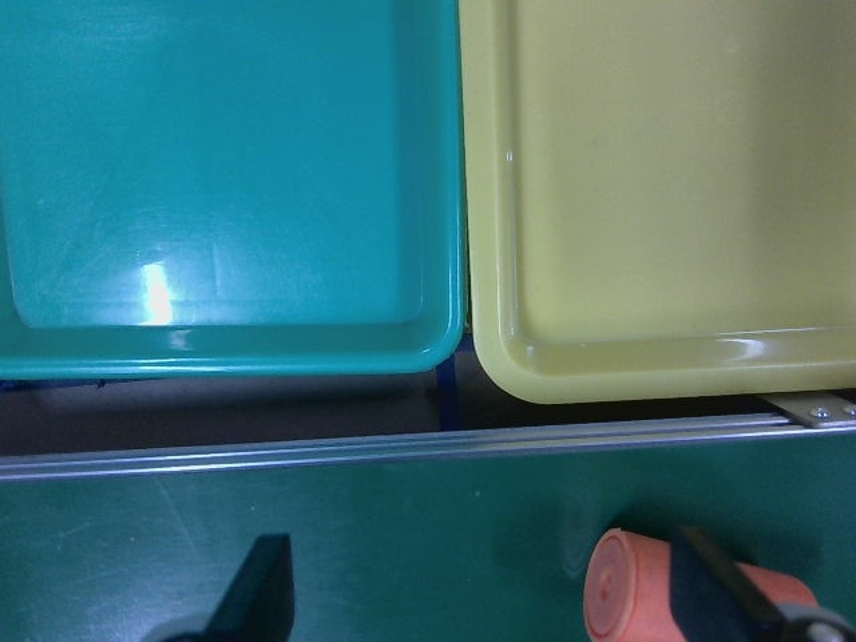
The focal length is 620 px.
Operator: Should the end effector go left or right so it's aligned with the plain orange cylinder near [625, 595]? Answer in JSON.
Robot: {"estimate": "right"}
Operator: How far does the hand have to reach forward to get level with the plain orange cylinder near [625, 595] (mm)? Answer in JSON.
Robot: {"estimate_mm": 67}
